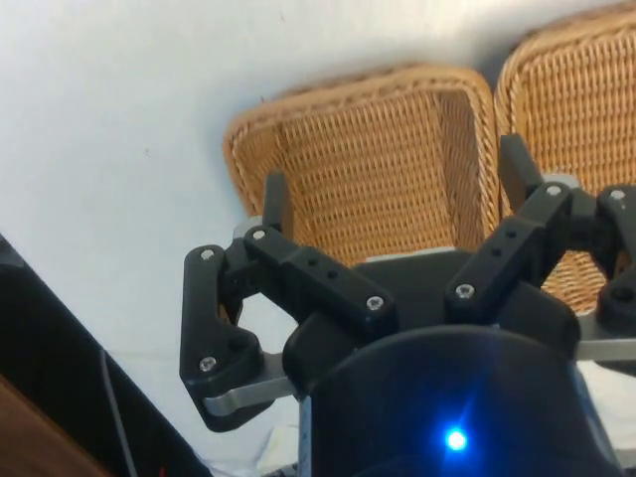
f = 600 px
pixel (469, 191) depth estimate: 499 mm
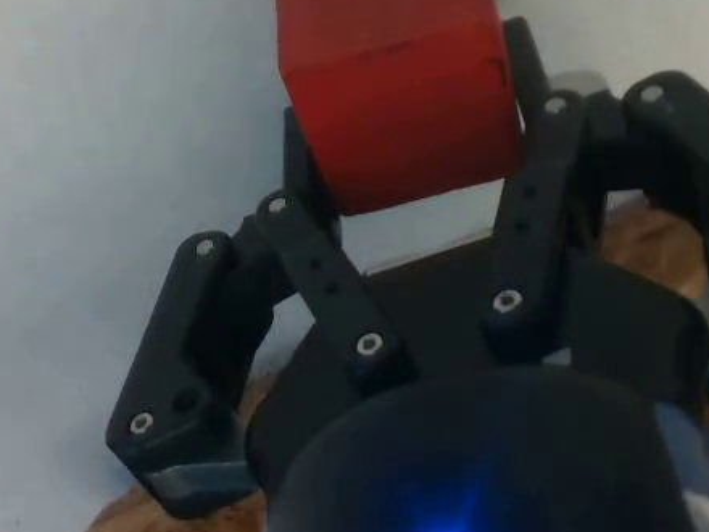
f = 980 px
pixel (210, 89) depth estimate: 299 mm
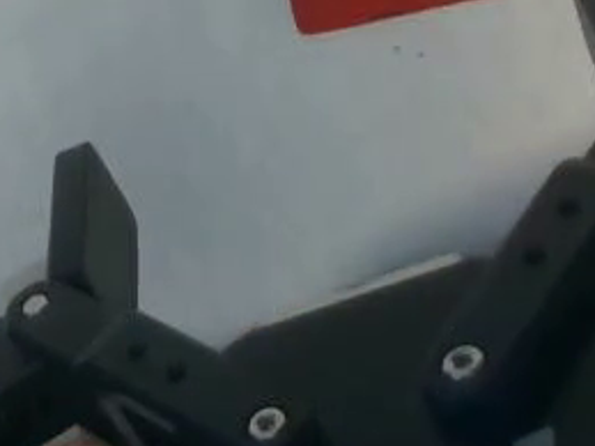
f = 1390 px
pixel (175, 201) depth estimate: 395 mm
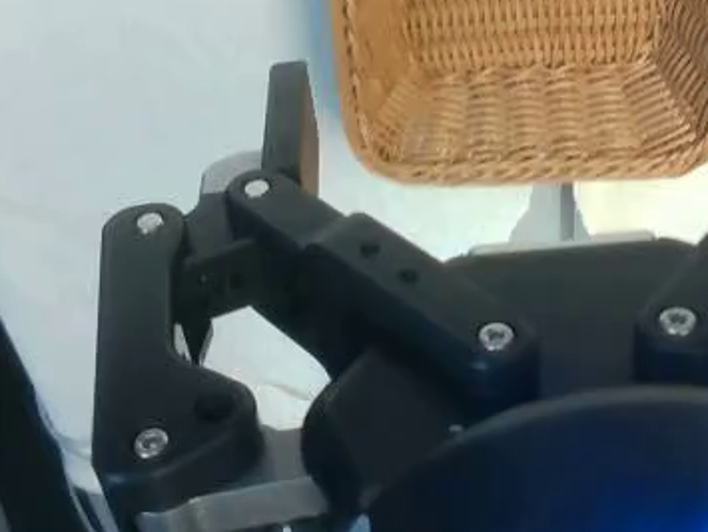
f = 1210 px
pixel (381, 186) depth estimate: 719 mm
